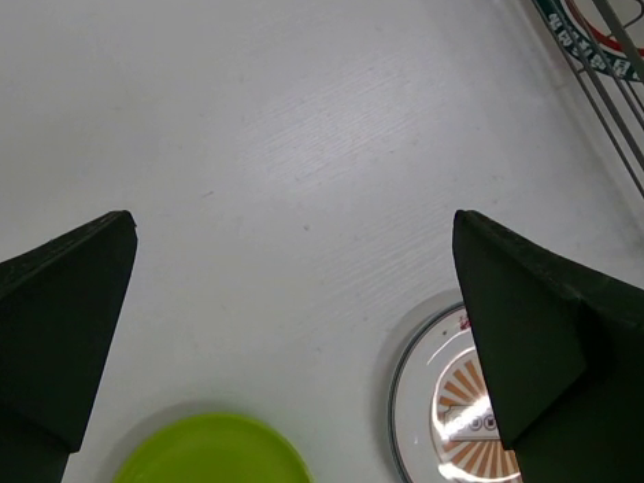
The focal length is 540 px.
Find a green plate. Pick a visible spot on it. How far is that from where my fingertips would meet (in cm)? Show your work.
Where the fingertips would meet: at (289, 222), depth: about 14.9 cm
Green plate: at (217, 448), depth: about 38.2 cm
Ahead = object depth - fingertip depth = 38.2 - 14.9 = 23.3 cm
Right of the fingertips: about -6.1 cm
Down from the fingertips: about 18.7 cm
Total distance = sqrt(ahead^2 + right^2 + down^2) = sqrt(23.3^2 + (-6.1)^2 + 18.7^2) = 30.5 cm
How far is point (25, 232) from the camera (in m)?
0.397
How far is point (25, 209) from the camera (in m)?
0.400
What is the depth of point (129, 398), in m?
0.387
